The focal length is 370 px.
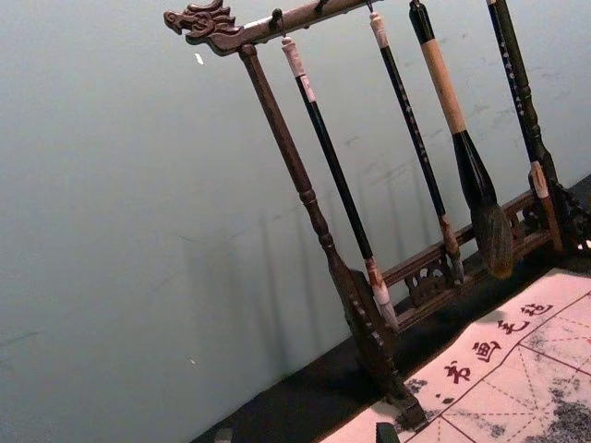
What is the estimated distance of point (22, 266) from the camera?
0.319m

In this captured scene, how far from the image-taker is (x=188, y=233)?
362 millimetres

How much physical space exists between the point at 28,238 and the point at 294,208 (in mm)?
248

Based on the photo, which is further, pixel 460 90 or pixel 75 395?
pixel 460 90

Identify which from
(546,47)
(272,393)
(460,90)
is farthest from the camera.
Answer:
(546,47)

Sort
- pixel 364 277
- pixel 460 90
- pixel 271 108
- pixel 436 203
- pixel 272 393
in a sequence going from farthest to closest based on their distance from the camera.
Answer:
pixel 460 90
pixel 272 393
pixel 436 203
pixel 364 277
pixel 271 108

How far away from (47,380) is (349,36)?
458 mm

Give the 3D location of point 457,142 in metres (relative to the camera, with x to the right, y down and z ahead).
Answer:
(0.132, -0.060, 0.297)

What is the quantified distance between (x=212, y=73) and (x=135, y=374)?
0.306 m

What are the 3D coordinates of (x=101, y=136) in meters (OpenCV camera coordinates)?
(-0.178, -0.073, 0.329)

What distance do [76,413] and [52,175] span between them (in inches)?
8.86

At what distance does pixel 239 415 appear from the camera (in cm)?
33.1

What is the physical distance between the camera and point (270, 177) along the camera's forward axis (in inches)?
15.08

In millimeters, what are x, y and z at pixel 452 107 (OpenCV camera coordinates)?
(126, -88, 293)

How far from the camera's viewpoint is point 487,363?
0.275 meters

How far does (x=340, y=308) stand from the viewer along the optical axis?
1.344 ft

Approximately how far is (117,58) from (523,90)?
13.77 inches

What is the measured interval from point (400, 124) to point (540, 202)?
0.170 m

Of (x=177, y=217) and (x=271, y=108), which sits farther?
(x=177, y=217)

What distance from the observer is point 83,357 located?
341 millimetres

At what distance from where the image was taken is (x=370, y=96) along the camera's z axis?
41.2 centimetres

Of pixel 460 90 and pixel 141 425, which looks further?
pixel 460 90

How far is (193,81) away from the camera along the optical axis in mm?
350
